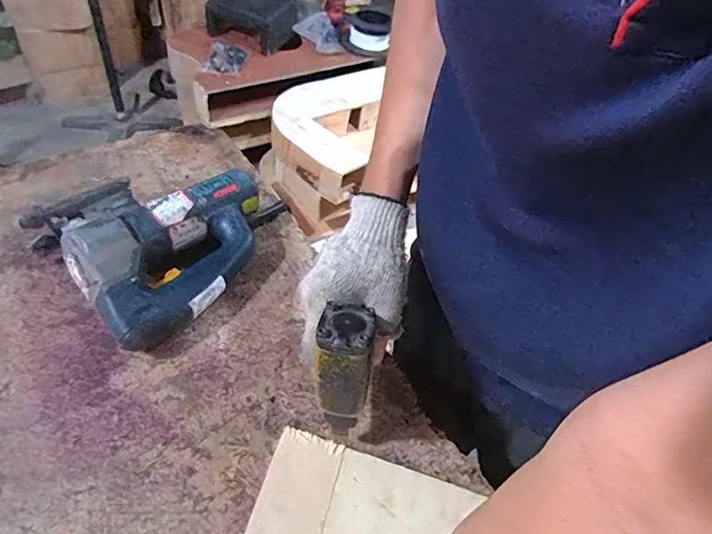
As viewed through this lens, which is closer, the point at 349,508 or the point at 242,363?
the point at 349,508

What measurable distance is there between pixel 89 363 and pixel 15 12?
5.540 feet

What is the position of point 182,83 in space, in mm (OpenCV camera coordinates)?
(-629, -664, 1731)

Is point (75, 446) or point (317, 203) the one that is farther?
point (317, 203)

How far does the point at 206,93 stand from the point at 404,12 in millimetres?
1261

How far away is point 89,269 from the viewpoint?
1.571ft

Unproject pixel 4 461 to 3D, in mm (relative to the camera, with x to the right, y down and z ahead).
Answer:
(-314, 174, 413)

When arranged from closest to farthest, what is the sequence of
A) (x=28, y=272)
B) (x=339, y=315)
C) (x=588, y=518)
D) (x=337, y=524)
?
1. (x=588, y=518)
2. (x=339, y=315)
3. (x=337, y=524)
4. (x=28, y=272)

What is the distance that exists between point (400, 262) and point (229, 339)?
0.226 meters

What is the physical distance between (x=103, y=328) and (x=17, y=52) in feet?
6.191

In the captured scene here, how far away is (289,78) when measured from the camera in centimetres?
166.3

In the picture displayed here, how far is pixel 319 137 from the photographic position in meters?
1.465

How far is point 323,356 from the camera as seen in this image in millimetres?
367

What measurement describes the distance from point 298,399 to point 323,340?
0.163 meters

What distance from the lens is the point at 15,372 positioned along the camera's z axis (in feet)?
1.532

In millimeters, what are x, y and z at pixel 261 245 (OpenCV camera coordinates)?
(-122, -28, 625)

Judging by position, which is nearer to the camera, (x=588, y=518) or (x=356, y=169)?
(x=588, y=518)

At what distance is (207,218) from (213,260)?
2.22 inches

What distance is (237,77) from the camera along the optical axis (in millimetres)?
1579

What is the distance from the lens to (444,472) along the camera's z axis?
18.77 inches

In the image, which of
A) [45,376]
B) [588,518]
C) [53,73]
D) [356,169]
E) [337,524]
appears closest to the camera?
[588,518]

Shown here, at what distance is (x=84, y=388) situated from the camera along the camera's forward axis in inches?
18.42

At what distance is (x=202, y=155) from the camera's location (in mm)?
727
